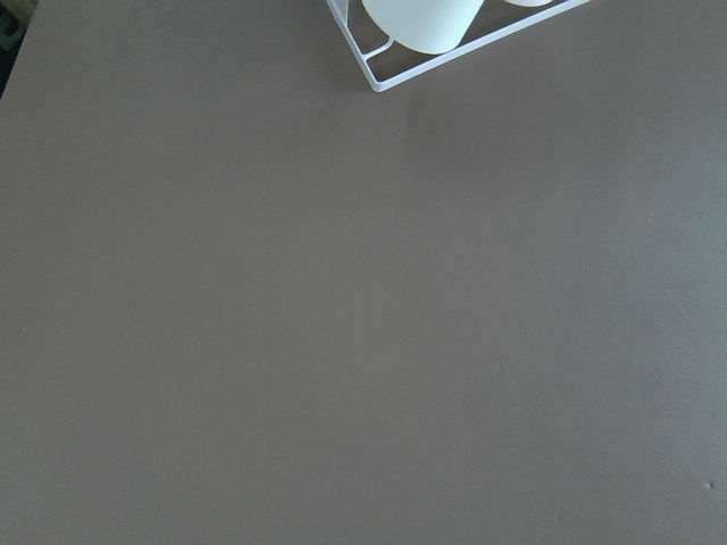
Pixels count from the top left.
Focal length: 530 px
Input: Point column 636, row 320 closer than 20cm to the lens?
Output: no
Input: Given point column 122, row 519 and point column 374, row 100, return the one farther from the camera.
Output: point column 374, row 100
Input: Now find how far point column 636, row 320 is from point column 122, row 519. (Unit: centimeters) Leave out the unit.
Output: 38.1
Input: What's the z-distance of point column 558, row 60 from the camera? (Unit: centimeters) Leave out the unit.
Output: 40.9
